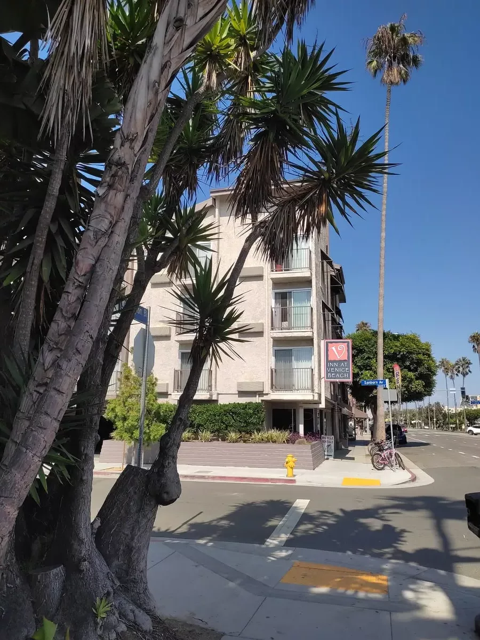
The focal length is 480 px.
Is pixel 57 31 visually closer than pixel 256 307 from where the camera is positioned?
Yes

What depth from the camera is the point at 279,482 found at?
15.4 meters

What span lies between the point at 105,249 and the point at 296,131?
3362mm

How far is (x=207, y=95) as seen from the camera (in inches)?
209

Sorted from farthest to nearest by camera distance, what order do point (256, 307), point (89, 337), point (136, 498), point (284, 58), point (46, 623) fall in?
point (256, 307), point (284, 58), point (136, 498), point (46, 623), point (89, 337)

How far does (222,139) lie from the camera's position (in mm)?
6246

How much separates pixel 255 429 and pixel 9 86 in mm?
19041

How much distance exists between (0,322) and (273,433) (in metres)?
17.1

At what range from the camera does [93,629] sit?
3.53 meters

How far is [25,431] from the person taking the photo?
247 centimetres

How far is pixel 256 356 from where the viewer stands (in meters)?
24.2

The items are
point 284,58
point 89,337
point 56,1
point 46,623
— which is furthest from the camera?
point 284,58

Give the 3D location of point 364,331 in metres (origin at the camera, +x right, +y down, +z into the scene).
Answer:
(9.92, 0.92, 38.72)

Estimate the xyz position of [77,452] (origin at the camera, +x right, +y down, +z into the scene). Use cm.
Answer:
(-130, 106, 386)

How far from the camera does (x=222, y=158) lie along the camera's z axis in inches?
256

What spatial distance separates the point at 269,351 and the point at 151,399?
7549 millimetres

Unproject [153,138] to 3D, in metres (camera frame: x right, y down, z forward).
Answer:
(-0.57, -1.19, 3.18)

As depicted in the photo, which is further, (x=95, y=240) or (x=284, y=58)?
(x=284, y=58)

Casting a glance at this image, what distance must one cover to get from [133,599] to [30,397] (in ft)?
8.42

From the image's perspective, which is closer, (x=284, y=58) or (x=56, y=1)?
(x=56, y=1)

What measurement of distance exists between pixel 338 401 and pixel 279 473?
18094 millimetres

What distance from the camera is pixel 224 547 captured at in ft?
25.0

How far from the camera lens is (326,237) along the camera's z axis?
3102 centimetres
